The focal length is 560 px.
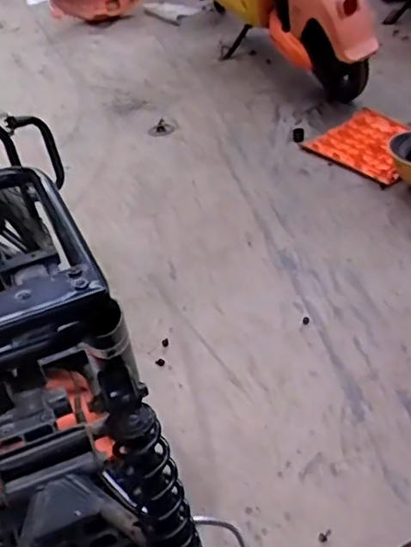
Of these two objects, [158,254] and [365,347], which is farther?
[158,254]

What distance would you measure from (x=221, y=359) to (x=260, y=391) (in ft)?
0.385

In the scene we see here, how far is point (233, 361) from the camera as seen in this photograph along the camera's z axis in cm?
115.8

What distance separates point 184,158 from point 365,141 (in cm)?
57.0

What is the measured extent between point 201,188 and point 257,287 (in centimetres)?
47.7

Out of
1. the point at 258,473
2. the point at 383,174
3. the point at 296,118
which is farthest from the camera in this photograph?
the point at 296,118

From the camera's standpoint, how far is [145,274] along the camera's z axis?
54.16 inches

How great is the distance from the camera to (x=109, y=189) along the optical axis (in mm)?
1689

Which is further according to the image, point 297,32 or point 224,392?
point 297,32

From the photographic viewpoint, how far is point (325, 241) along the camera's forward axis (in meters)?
1.445

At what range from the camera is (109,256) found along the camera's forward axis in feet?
4.993

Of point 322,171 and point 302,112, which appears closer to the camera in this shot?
point 322,171

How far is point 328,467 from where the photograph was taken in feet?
3.146

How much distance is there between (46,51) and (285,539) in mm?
2447

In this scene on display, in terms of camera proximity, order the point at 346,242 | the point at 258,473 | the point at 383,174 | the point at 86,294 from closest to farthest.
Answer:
the point at 86,294 < the point at 258,473 < the point at 346,242 < the point at 383,174

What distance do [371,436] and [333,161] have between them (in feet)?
3.249

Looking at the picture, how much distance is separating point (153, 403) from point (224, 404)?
141 mm

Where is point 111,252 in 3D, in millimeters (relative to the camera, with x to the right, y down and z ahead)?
(-256, -55, 1541)

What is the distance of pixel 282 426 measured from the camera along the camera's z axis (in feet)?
3.408

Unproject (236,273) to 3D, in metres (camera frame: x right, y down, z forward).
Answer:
(0.076, 0.003, 1.384)

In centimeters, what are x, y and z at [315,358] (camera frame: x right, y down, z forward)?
(22.5, 17.6, 114.7)

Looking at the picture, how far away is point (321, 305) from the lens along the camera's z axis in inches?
49.78

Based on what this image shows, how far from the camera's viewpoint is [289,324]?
1.226 metres
